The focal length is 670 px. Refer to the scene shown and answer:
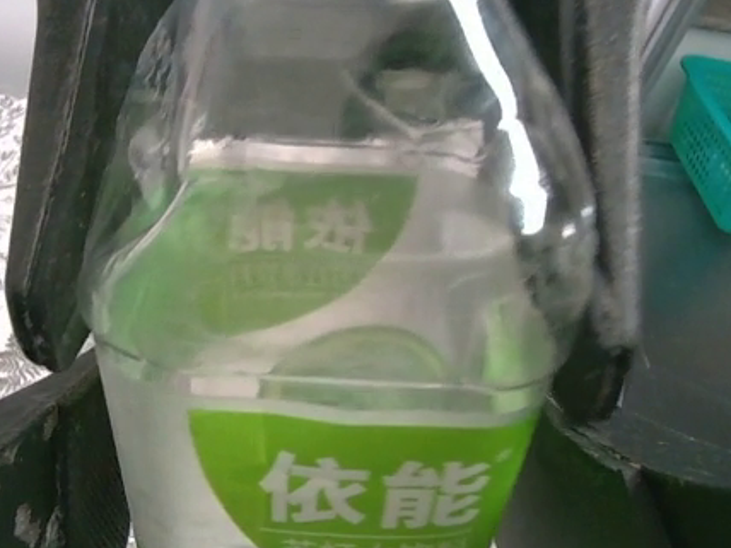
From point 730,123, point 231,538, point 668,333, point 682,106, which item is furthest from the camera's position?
point 682,106

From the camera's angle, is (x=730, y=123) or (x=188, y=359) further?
(x=730, y=123)

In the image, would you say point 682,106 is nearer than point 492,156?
No

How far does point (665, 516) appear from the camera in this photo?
6.9 centimetres

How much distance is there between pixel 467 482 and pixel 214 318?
0.117 ft

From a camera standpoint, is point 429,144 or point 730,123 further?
point 730,123

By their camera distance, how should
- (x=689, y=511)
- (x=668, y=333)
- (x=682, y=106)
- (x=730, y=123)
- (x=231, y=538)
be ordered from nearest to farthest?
(x=689, y=511) < (x=231, y=538) < (x=668, y=333) < (x=730, y=123) < (x=682, y=106)

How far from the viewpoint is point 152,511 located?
87 millimetres

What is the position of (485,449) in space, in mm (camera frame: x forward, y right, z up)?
(79, 14, -20)

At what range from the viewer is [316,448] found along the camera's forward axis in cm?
7.7

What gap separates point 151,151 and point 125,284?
0.016 m

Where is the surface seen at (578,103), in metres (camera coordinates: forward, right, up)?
(0.077, 0.024, 0.019)

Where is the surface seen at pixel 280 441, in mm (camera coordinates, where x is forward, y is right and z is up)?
(77, -10, -19)

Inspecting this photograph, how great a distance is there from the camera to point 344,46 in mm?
75

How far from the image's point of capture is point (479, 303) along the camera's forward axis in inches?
2.89

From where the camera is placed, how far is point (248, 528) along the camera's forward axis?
84 mm

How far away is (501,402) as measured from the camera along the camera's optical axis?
0.251 ft

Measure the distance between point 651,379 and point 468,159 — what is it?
65.4cm

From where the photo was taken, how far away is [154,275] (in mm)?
72

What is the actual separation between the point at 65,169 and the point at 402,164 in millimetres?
37

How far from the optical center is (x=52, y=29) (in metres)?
0.075
